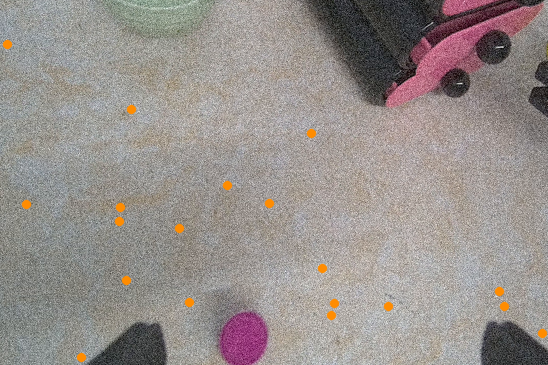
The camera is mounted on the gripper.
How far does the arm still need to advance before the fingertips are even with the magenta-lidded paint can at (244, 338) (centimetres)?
8.3
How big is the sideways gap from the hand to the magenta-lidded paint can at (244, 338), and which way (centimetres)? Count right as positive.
-4.3
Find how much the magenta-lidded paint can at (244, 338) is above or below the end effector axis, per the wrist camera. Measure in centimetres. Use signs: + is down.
+12.6
